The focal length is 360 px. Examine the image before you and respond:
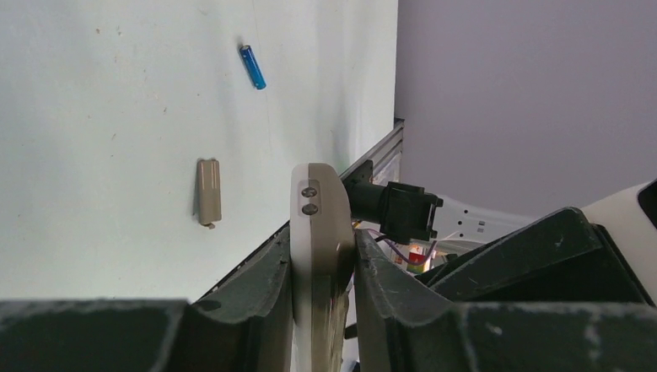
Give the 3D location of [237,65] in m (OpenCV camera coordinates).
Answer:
(-0.084, -0.111, 0.334)

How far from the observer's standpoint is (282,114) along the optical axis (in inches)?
16.19

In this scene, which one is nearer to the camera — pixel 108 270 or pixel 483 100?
pixel 108 270

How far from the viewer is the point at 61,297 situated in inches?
9.06

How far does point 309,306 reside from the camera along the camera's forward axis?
0.11 m

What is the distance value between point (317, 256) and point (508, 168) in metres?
0.76

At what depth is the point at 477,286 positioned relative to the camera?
0.558ft

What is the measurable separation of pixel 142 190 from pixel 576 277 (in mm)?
274

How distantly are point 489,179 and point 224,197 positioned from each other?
2.063 feet

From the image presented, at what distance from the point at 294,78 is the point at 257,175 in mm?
122

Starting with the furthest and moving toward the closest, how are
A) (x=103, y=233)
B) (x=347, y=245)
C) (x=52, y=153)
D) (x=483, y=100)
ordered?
(x=483, y=100) > (x=103, y=233) > (x=52, y=153) > (x=347, y=245)

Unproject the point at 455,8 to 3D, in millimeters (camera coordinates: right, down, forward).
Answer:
(241, -337, 685)

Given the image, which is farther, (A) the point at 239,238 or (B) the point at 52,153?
(A) the point at 239,238

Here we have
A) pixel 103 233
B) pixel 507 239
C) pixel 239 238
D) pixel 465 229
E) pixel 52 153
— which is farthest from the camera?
pixel 465 229

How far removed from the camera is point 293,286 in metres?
0.11

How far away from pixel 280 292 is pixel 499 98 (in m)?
0.74

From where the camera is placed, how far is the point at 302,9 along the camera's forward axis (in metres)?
0.41

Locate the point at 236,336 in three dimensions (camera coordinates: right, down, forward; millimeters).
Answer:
(-12, 20, 48)

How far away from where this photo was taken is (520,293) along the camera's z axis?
0.545 ft

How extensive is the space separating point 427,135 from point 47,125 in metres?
0.72

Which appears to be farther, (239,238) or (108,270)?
(239,238)

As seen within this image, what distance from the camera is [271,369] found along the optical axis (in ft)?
0.24

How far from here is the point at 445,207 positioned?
0.52 metres
